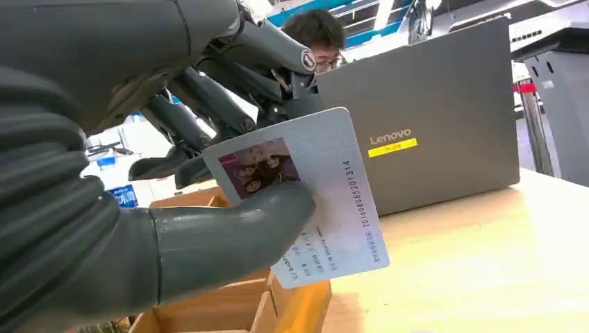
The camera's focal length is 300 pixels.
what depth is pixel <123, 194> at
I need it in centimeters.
54.5 cm.
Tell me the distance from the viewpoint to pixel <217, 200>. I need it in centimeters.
30.8 cm.
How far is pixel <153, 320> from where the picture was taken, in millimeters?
207 mm.
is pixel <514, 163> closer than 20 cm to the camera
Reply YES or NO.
NO.
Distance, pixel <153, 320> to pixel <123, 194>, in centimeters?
40.9 cm.
